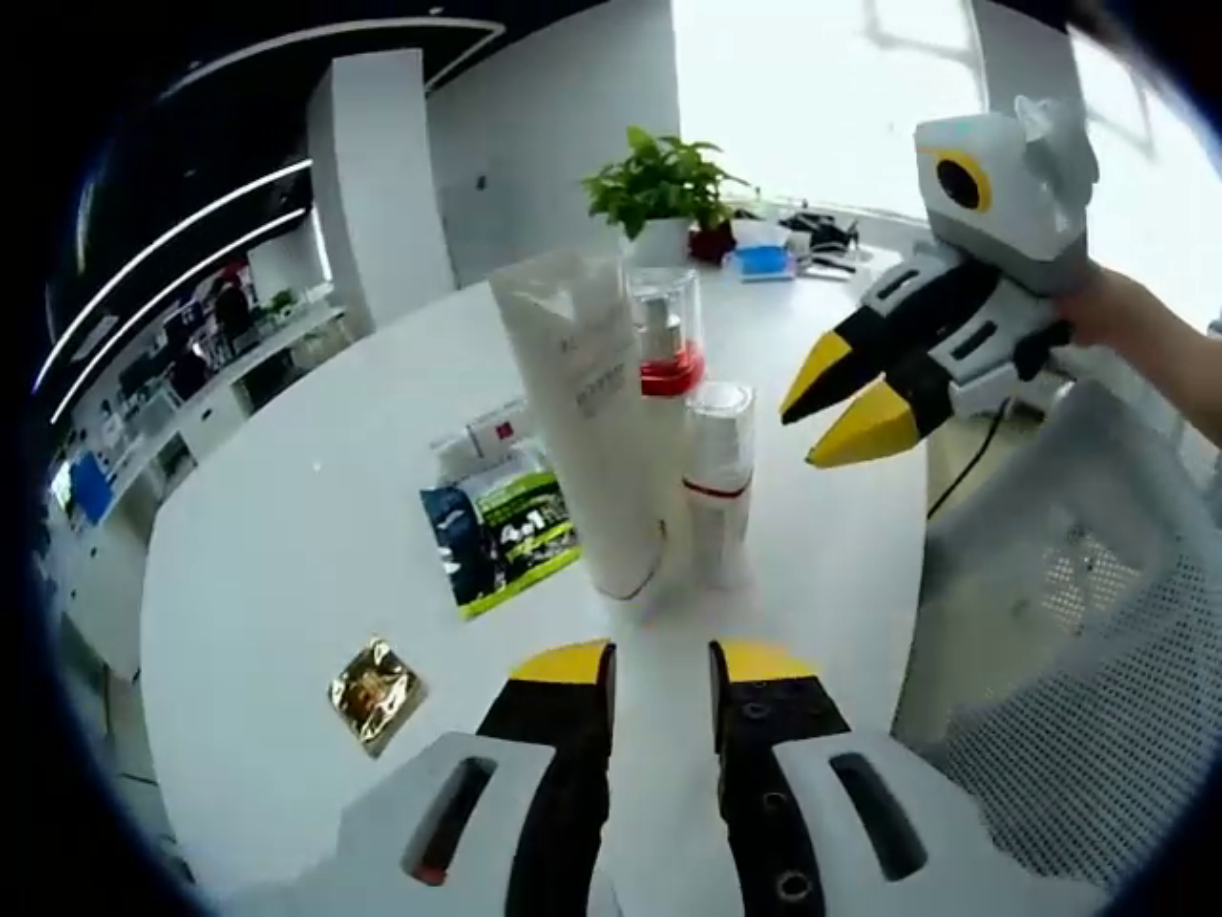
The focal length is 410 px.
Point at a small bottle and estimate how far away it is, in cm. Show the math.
Pixel: (718, 463)
Opposite edges: (684, 484), (749, 484)
Size in pixels = 749 - 684 = 65 px
True size: about 2.9 cm
Distance = focal length * true size / size in pixels = 410 * 2.9 / 65 = 18.3 cm
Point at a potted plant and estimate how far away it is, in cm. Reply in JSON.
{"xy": [663, 190], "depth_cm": 74.3}
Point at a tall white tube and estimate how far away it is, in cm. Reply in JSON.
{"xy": [566, 314], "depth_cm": 11.1}
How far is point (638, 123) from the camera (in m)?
1.774
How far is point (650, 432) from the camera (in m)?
0.169
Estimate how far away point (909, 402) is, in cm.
13.0
